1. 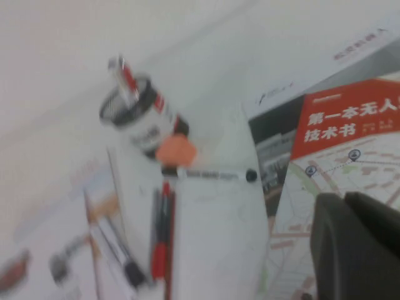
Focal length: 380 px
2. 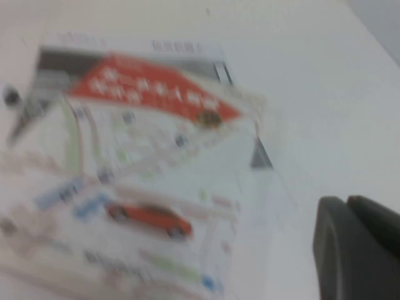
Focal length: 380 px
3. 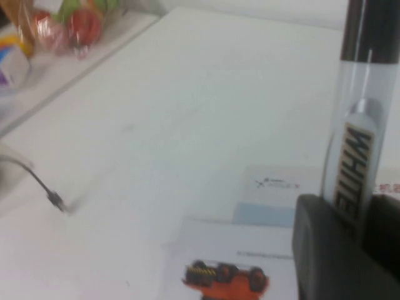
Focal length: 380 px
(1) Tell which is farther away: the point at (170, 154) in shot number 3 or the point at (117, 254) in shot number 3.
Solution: Of the point at (170, 154) in shot number 3 and the point at (117, 254) in shot number 3, the more remote from the camera is the point at (170, 154) in shot number 3.
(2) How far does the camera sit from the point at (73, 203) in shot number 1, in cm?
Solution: The distance between the lens and the point at (73, 203) in shot number 1 is 62.5 centimetres.
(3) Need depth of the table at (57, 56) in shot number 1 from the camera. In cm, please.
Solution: The table at (57, 56) in shot number 1 appears at a camera distance of 81.9 centimetres.
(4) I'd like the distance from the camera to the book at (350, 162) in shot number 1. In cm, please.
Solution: The depth of the book at (350, 162) in shot number 1 is 34.0 centimetres.
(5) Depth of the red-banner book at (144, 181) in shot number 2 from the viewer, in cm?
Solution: Looking through the camera, the red-banner book at (144, 181) in shot number 2 is about 28.3 centimetres away.
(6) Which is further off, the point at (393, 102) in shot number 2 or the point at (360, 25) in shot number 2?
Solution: Measured from the camera, the farther of the point at (393, 102) in shot number 2 and the point at (360, 25) in shot number 2 is the point at (360, 25) in shot number 2.
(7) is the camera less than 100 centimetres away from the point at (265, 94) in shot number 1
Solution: Yep.
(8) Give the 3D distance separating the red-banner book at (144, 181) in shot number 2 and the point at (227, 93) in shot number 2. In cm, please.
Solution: The 3D distance between the red-banner book at (144, 181) in shot number 2 and the point at (227, 93) in shot number 2 comes to 16.0 centimetres.
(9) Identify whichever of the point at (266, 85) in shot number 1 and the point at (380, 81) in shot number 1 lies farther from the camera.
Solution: Between the point at (380, 81) in shot number 1 and the point at (266, 85) in shot number 1, the one that lies farther from the camera is the point at (266, 85) in shot number 1.
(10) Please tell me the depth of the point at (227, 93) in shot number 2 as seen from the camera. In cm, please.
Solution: The point at (227, 93) in shot number 2 has a depth from the camera of 39.9 centimetres.
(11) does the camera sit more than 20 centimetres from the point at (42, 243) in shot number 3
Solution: Yep.
